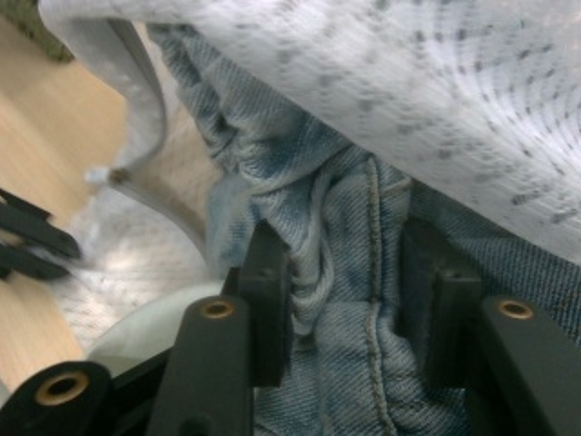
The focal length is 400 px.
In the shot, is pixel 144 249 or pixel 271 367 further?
pixel 144 249

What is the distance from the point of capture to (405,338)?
0.08 meters

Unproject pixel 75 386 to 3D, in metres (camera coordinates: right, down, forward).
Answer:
(-0.031, 0.024, 0.057)

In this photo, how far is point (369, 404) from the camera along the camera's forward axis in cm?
7.7

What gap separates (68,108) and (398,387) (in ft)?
0.77

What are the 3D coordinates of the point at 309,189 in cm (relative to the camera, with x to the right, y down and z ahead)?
(0.4, -0.6, 9.1)

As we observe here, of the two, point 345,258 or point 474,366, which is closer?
point 474,366

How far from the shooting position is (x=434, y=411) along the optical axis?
0.244 feet

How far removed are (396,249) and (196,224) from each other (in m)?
0.12

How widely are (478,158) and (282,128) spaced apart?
4.0cm

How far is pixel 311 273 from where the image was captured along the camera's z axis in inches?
3.38

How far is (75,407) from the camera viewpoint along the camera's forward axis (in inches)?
2.07

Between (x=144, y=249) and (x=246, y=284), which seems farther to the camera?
(x=144, y=249)

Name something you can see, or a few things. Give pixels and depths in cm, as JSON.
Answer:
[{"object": "jeans", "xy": [347, 273], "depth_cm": 8.7}]

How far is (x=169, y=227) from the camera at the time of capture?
0.603ft

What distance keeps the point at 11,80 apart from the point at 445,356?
28.0 centimetres

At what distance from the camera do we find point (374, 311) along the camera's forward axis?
8.4cm

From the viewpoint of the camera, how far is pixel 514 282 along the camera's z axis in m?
0.08
